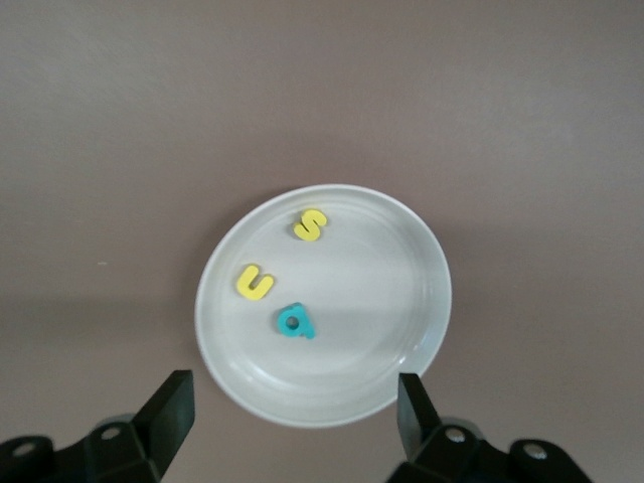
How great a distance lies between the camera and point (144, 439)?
0.114 metres

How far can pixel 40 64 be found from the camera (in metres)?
0.249

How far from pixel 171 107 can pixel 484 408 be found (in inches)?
14.96

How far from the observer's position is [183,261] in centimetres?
29.2

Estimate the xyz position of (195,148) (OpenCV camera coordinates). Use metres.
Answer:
(-0.092, -0.067, 0.277)

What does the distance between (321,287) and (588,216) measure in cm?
25.0

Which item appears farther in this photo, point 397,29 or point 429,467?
point 397,29

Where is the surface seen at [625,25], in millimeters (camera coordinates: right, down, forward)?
(244, -176, 314)

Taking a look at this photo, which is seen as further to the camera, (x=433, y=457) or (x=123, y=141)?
(x=123, y=141)

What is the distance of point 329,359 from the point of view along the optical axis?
1.080 ft

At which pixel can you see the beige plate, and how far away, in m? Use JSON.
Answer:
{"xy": [423, 332], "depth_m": 0.329}

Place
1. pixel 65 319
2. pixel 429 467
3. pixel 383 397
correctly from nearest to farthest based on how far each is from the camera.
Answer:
pixel 429 467 → pixel 65 319 → pixel 383 397

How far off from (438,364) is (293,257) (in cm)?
17.1

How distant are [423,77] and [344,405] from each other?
0.897 ft

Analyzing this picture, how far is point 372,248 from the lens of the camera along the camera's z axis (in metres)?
0.311

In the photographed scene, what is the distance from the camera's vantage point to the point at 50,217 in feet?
0.884

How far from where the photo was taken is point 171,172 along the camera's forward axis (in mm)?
277

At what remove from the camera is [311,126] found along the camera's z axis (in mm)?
287
